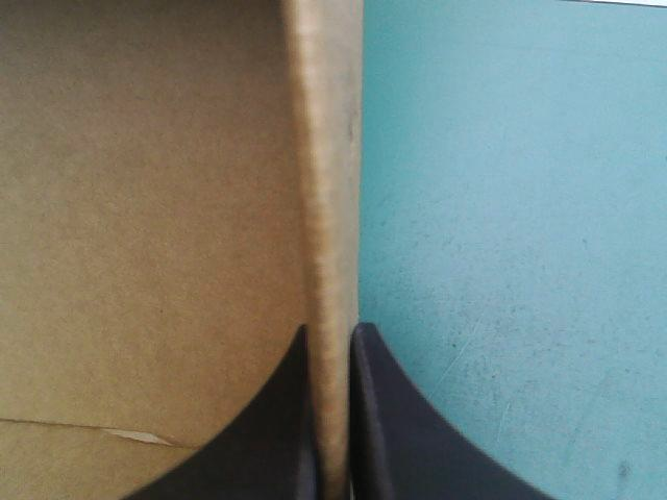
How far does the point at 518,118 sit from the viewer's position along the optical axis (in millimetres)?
409

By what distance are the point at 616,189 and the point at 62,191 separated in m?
0.356

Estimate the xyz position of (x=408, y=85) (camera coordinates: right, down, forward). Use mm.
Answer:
(64, -119, 438)

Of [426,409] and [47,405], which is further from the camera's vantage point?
[47,405]

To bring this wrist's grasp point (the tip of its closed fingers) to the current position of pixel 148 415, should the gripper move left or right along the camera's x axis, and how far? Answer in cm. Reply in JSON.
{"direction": "left", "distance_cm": 7.0}

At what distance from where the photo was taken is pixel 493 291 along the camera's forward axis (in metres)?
0.364

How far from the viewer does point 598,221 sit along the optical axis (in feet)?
1.205

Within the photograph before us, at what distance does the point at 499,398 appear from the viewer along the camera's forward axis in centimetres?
33.9

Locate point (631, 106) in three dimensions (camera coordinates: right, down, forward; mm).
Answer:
(226, -90, 394)

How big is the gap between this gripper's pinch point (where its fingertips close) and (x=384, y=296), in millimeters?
259

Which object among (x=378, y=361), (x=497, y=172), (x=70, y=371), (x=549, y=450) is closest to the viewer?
(x=378, y=361)

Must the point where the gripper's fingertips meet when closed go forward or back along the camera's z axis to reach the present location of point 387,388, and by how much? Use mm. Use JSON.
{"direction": "back", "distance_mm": 32}

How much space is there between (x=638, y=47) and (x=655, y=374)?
252 mm

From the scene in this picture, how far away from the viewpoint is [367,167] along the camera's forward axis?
1.370 ft

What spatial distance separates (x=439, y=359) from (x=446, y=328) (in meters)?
0.022

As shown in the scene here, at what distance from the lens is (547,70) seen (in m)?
0.419

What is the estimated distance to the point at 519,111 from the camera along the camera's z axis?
0.410 metres

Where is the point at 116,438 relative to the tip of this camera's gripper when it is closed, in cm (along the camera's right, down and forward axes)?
(-8.3, 4.8, 7.3)

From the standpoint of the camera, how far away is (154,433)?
0.196 m

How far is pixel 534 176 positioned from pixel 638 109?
94 millimetres

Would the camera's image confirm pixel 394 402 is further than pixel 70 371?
No

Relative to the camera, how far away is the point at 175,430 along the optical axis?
195mm

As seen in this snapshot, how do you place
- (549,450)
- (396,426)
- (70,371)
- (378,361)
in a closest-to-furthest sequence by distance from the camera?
(396,426) < (378,361) < (70,371) < (549,450)

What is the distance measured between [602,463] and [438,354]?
0.373 ft

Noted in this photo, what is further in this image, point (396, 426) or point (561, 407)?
point (561, 407)

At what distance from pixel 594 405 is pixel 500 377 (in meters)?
0.057

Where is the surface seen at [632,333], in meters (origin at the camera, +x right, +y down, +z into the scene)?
(0.194, 0.070, 0.337)
